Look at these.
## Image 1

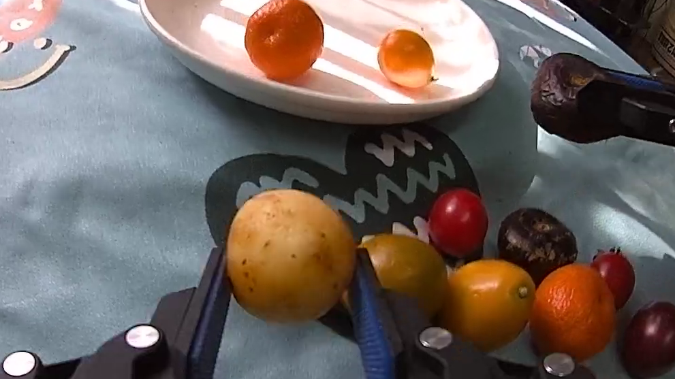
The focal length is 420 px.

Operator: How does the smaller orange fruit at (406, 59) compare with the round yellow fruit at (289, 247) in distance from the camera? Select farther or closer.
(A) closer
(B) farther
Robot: (B) farther
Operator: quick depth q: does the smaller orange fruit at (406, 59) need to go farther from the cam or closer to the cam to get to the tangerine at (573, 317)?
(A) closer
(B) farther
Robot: (A) closer
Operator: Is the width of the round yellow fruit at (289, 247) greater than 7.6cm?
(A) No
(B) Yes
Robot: (A) No
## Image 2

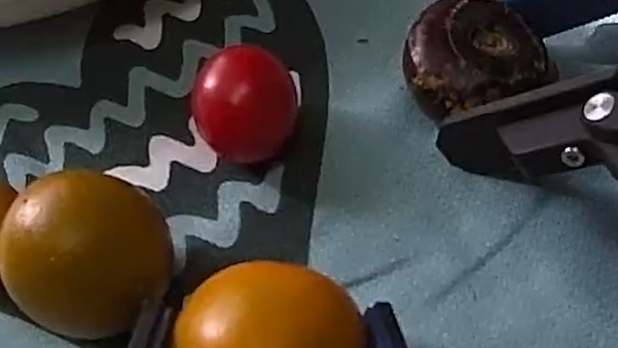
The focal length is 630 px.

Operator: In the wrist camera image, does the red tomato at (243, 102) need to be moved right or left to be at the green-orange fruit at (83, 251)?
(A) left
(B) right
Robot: (A) left
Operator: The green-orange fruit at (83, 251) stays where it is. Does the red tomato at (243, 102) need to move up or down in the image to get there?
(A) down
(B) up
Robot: (A) down
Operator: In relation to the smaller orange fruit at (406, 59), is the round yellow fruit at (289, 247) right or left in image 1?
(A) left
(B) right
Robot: (A) left
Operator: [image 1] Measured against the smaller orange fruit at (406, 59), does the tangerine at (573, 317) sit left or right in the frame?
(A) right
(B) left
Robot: (A) right
